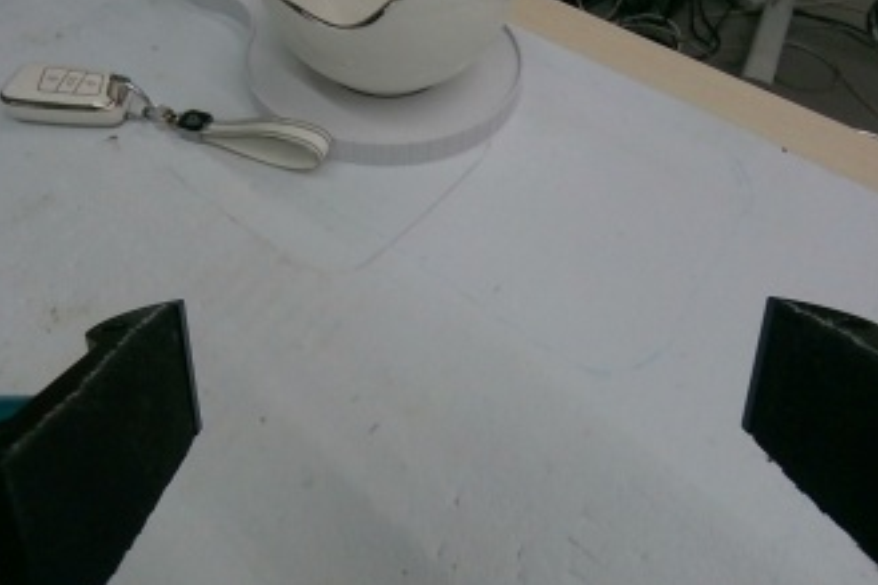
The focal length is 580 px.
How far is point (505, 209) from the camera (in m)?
0.299
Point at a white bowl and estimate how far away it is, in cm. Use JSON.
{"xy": [385, 33], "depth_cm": 26.4}
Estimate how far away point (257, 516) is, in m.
0.211
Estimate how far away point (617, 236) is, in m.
0.292
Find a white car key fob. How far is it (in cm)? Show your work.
Pixel: (65, 94)
Endpoints: (4, 89), (126, 100)
Apparent size = sqrt((126 - 4)**2 + (100 - 89)**2) = 122 px
True size ~ 6.5 cm
Depth = focal length * true size / apparent size = 580 * 6.5 / 122 = 30.9 cm
